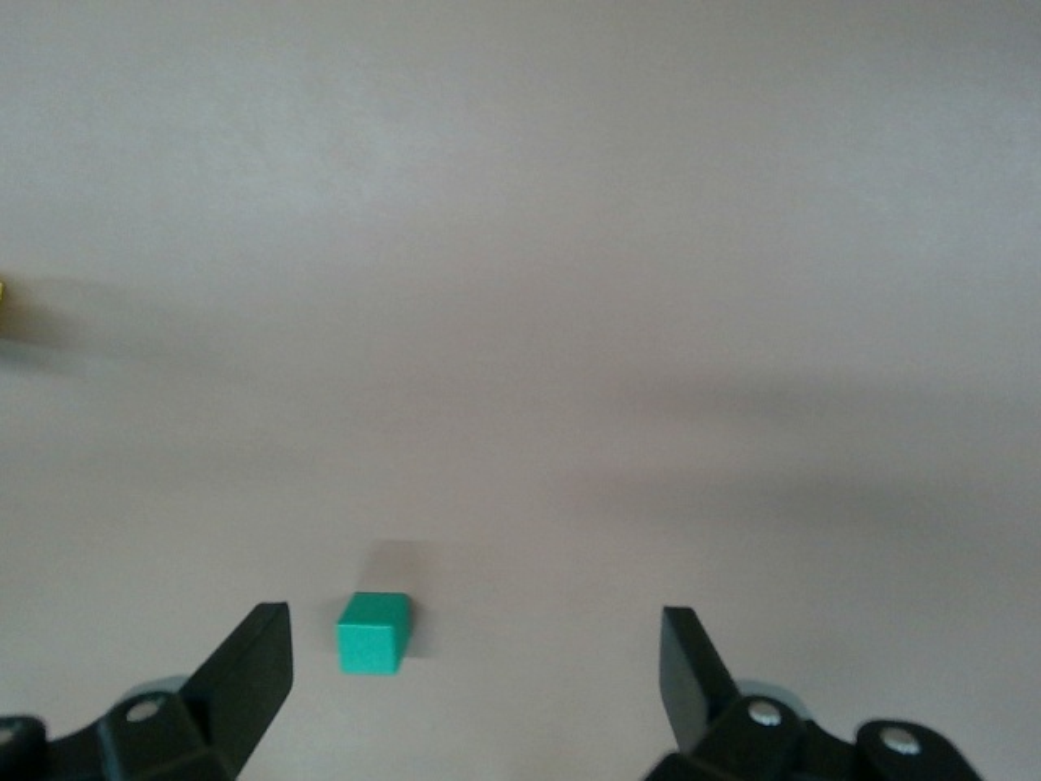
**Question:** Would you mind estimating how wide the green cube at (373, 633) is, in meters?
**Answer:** 0.07m

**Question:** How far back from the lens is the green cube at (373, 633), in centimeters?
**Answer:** 52cm

